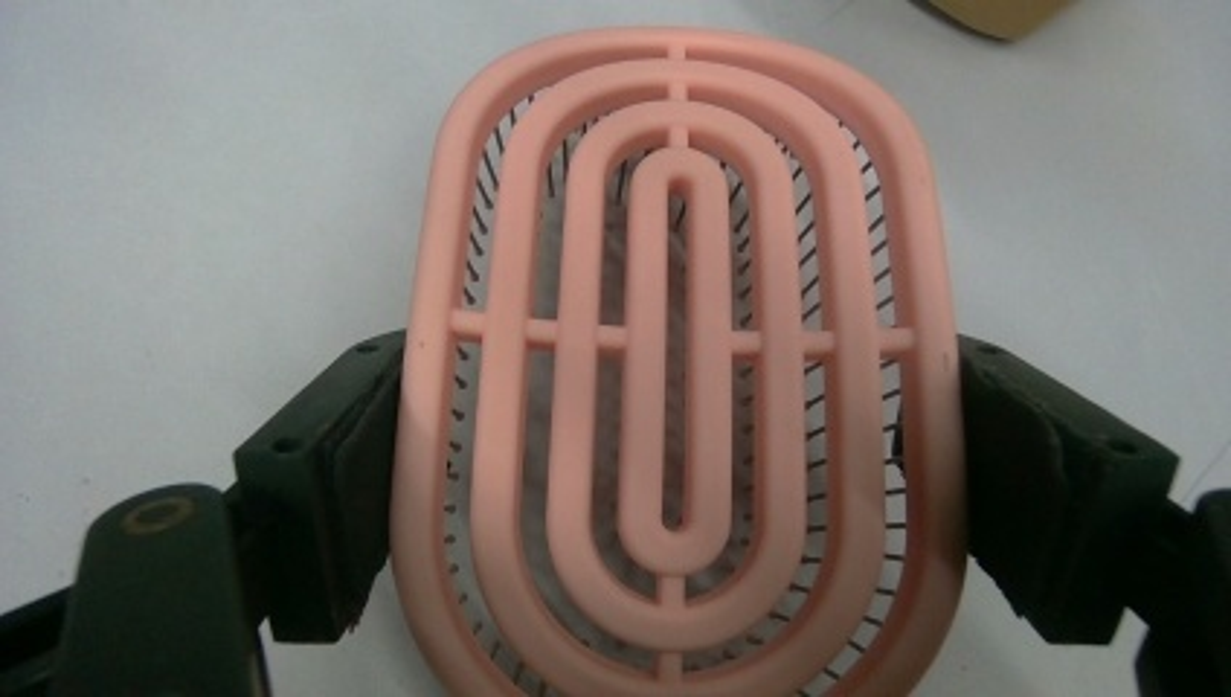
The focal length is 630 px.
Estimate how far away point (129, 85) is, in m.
0.127
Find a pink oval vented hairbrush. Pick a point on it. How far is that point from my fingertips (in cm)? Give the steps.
Where the fingertips would meet: at (664, 385), depth ≈ 11.2 cm
Pink oval vented hairbrush: at (677, 530), depth ≈ 7.4 cm
Forward = object depth − fingertip depth = 7.4 − 11.2 = -3.8 cm
Right of the fingertips ≈ -0.1 cm
Down from the fingertips ≈ 1.5 cm
Straight-line distance = √(forward² + right² + down²) = √((-3.8)² + (-0.1)² + 1.5²) = 4.1 cm
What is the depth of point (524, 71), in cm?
9.0
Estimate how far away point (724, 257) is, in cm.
8.0
